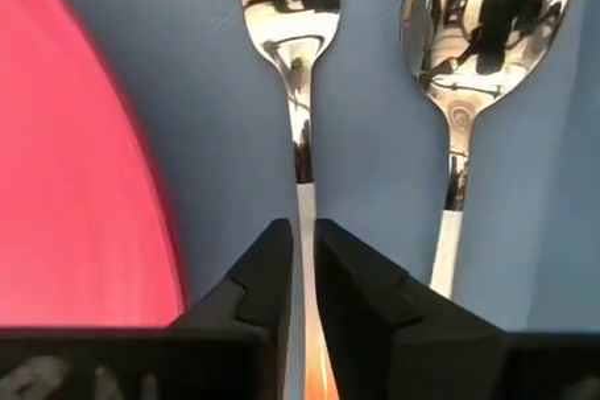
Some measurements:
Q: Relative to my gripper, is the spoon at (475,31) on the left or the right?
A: right
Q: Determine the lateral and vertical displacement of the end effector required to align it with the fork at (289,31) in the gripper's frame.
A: left by 4 millimeters; up by 49 millimeters
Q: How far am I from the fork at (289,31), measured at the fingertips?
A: about 52 millimeters
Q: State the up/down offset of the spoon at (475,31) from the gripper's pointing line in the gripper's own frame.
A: up by 50 millimeters
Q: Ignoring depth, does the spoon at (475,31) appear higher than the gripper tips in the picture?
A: yes
